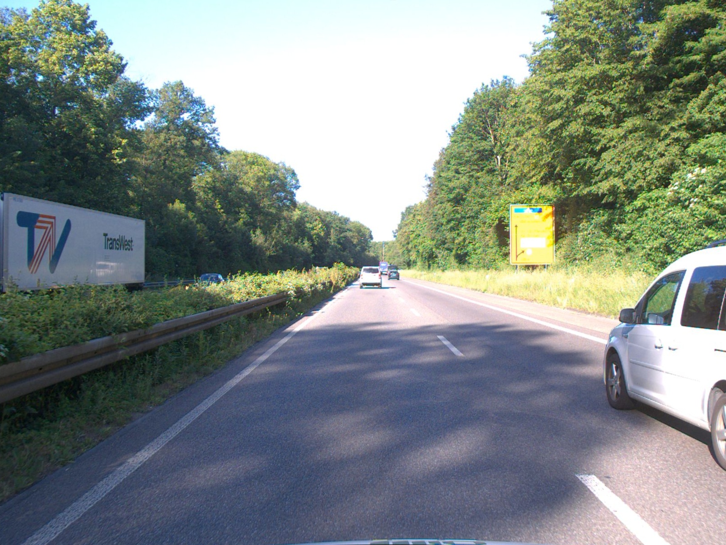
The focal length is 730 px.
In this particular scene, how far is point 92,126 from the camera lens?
50.5m

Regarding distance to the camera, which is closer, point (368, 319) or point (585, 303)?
point (368, 319)

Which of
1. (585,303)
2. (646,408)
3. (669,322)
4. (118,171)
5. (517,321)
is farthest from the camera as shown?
(118,171)

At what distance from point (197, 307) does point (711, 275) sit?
32.8 ft

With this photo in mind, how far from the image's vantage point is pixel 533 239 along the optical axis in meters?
51.4

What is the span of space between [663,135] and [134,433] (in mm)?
30090

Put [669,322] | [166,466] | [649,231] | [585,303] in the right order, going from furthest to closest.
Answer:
[649,231], [585,303], [669,322], [166,466]

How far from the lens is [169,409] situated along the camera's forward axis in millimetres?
8128

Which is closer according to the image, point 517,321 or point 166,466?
point 166,466

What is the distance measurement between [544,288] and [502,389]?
2834 cm

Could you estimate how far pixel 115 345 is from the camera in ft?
27.0

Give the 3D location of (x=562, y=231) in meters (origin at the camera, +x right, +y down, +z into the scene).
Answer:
(14.63, -2.82, 53.22)

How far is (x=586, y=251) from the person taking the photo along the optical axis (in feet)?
141

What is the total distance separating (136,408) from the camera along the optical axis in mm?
7983

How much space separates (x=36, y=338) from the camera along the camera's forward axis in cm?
686

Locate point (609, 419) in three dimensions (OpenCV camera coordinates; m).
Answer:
(2.62, 1.49, 7.69)

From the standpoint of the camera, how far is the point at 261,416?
7805 millimetres

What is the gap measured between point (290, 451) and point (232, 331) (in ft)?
25.7

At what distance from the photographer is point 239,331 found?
15.4m

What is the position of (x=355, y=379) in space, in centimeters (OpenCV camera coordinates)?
(-11, 145, 1048)

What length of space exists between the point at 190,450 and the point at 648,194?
3094cm

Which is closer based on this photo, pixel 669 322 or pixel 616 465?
pixel 616 465

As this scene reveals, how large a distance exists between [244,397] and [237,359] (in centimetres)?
382
